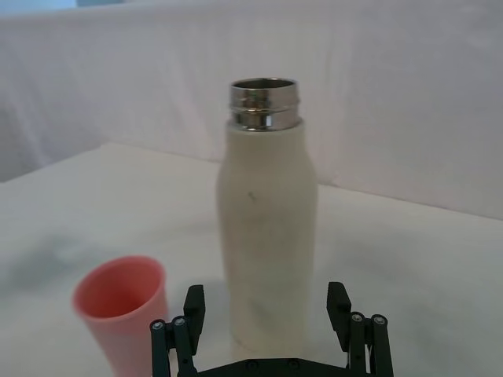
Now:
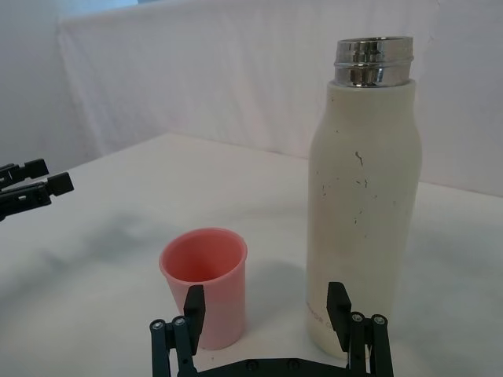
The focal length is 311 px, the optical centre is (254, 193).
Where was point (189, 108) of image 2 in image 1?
[130, 119]
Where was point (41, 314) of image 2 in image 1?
out of view
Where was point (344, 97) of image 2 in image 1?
[239, 139]
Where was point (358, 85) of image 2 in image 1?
[251, 129]
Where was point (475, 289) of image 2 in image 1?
[387, 299]
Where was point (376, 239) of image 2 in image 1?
[280, 269]
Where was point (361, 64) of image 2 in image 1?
[251, 109]
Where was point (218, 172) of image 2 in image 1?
[158, 186]
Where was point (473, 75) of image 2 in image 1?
[389, 97]
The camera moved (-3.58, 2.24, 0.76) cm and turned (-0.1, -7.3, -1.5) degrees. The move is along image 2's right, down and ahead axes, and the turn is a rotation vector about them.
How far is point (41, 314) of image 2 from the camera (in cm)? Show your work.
Same point in image 1: out of view, so can't triangulate
Depth ≈ 30.9 cm
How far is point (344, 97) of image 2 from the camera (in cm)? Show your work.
Same point in image 1: (239, 139)
Lens distortion: small
Corrected for the turn = (239, 139) rotated by (0.1, 7.3, 1.5) degrees = (280, 138)
Shift in x = 280 − 344 = -64 px
Pixels from centre = 280 − 254 = 26 px
Depth = (focal length × move right − pixels from centre × move ahead) / shift = (311 × (-3.58) − 26 × 0.76) / (-64) = (-1113.38 − 19.76) / (-64) = -1133.14 / (-64) = 17.7 cm
